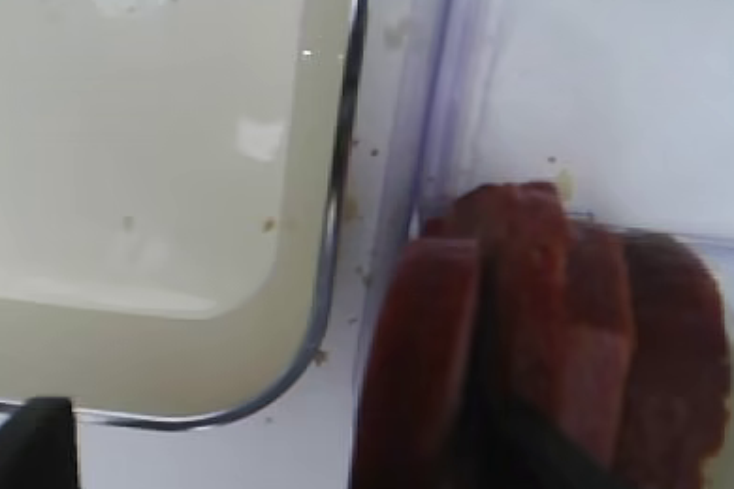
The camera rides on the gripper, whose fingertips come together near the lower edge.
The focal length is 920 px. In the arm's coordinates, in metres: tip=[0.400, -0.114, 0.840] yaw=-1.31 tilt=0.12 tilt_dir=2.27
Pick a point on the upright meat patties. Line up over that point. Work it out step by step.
Upright meat patties: at (550, 362)
Going straight down, the gripper lands at: (314, 261)
Error right in the picture ≈ 0.036 m
Error up in the picture ≈ 0.010 m (measured in the arm's xy plane; from this camera angle, the point appears below the landing spot)
Picture right, in the arm's axes = (cos(yaw), sin(yaw)) = (cos(-1.31), sin(-1.31)) = (0.258, -0.966)
Picture up, in the arm's axes = (-sin(yaw), cos(yaw)) = (0.966, 0.258)
Move = error right · picture right + error up · picture up = 0.036 · (0.258, -0.966) + 0.010 · (0.966, 0.258) = (0.019, -0.032) m
Target = tip + move = (0.400, -0.114) + (0.019, -0.032) = (0.419, -0.146) m
Length of the move = √(0.019² + (-0.032)²) = 0.037 m
Already lined up (within 0.02 m)? 0.037 ≥ 0.02, so no
